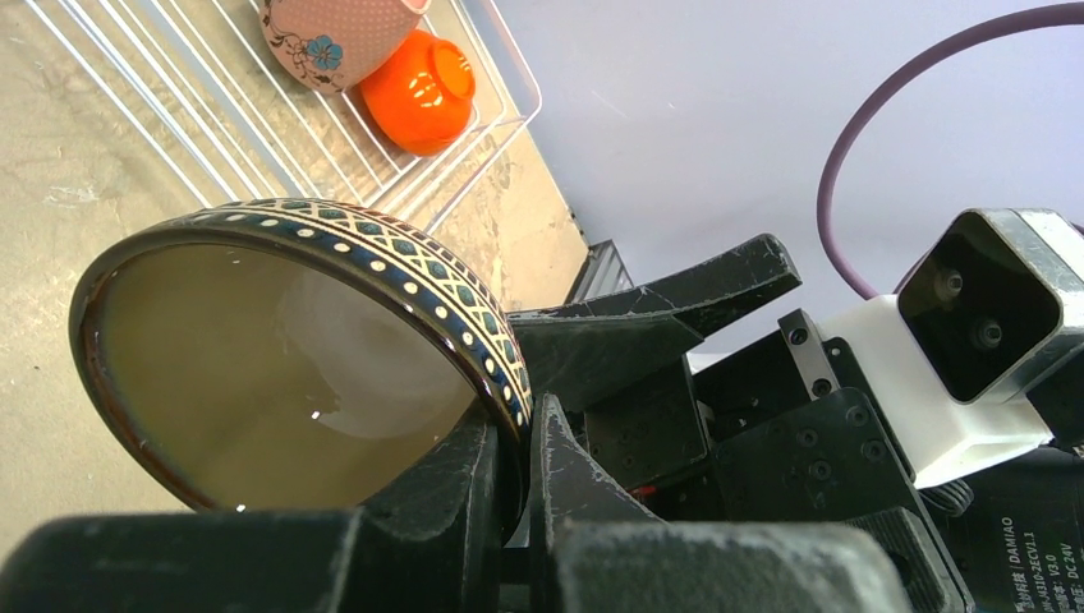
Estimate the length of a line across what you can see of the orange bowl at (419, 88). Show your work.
True size: about 9.8 cm
Edge pixels: (384, 134), (464, 56)
Size in pixels = sqrt((464 - 384)^2 + (134 - 56)^2) = 112 px
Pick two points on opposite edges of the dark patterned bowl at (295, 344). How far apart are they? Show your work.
True size: about 10.5 cm
Edge pixels: (74, 355), (518, 353)
Size in pixels = sqrt((518 - 74)^2 + (355 - 353)^2) = 444 px
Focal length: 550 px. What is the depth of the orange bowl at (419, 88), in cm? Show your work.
Depth = focal length * true size / size in pixels = 550 * 9.8 / 112 = 48.1 cm
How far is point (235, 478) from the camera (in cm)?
16.4
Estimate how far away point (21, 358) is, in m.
0.265
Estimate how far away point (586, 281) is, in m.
0.794
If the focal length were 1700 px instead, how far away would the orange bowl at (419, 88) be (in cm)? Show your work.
Depth = focal length * true size / size in pixels = 1700 * 9.8 / 112 = 148.8 cm
